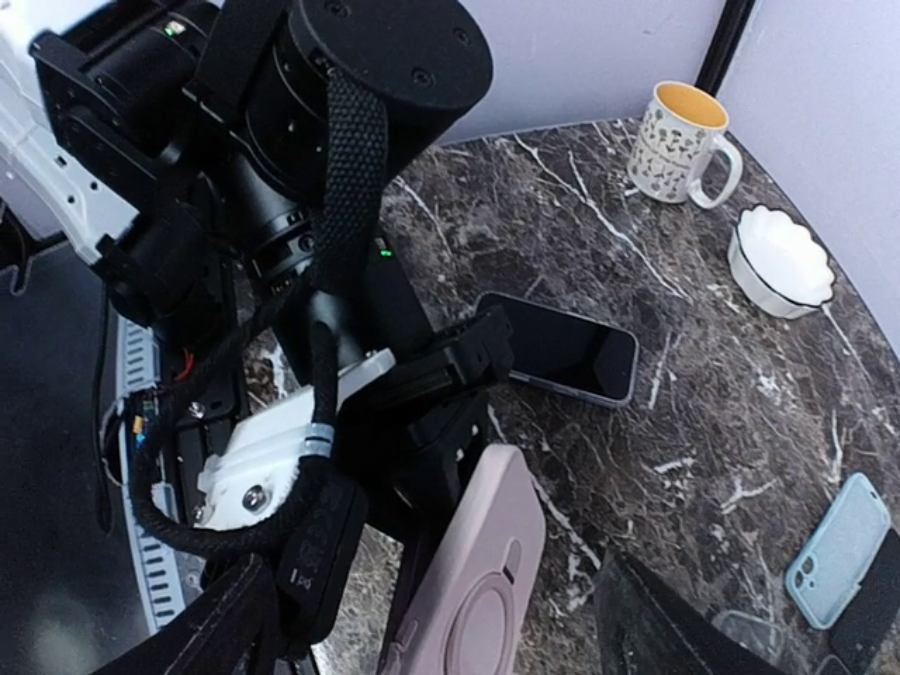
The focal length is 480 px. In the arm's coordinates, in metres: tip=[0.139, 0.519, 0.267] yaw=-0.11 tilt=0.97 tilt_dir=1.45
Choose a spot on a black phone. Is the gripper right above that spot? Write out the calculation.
Black phone: pixel (570, 355)
Spot straight below the gripper: (434, 586)
Offset right in the image: about 0.116 m
Offset up in the image: about 0.184 m
Image right, in the arm's axes = (cos(yaw), sin(yaw)) = (cos(-0.11), sin(-0.11)) = (0.994, -0.110)
Image up, in the arm's axes = (-sin(yaw), cos(yaw)) = (0.110, 0.994)
Move = offset right * image right + offset up * image up = 0.116 * (0.994, -0.110) + 0.184 * (0.110, 0.994) = (0.136, 0.170) m
Goal = tip + move = (0.139, 0.519) + (0.136, 0.170) = (0.275, 0.689) m
Length of the move = sqrt(0.136^2 + 0.170^2) = 0.218 m
Lined up (within 0.02 m)? 0.218 >= 0.02, so no
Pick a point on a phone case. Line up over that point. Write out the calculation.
Phone case: pixel (823, 580)
Spot straight below the gripper: (434, 586)
Offset right in the image: about 0.348 m
Offset up in the image: about -0.039 m
Image right, in the arm's axes = (cos(yaw), sin(yaw)) = (cos(-0.11), sin(-0.11)) = (0.994, -0.110)
Image up, in the arm's axes = (-sin(yaw), cos(yaw)) = (0.110, 0.994)
Move = offset right * image right + offset up * image up = 0.348 * (0.994, -0.110) + (-0.039) * (0.110, 0.994) = (0.342, -0.077) m
Goal = tip + move = (0.139, 0.519) + (0.342, -0.077) = (0.481, 0.442) m
Length of the move = sqrt(0.342^2 + (-0.077)^2) = 0.351 m
Lined up before the move (within 0.02 m)? 0.351 >= 0.02, so no
